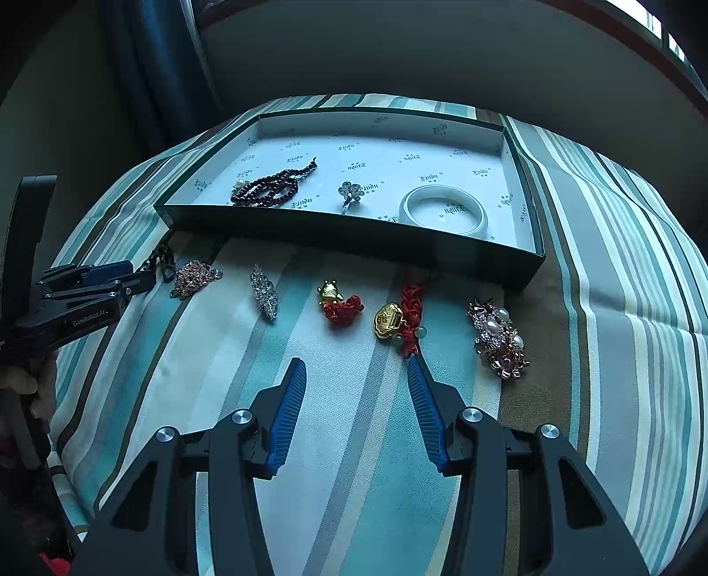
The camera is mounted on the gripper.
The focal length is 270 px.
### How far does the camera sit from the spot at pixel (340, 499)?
Roughly 10.6 cm.

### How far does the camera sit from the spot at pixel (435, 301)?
Roughly 16.1 cm.

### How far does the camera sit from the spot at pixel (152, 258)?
Roughly 20.0 cm.

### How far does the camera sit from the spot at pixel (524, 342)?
Roughly 13.9 cm.

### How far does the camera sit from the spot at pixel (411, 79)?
Roughly 55.1 cm.

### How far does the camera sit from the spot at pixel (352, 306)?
Roughly 15.0 cm.

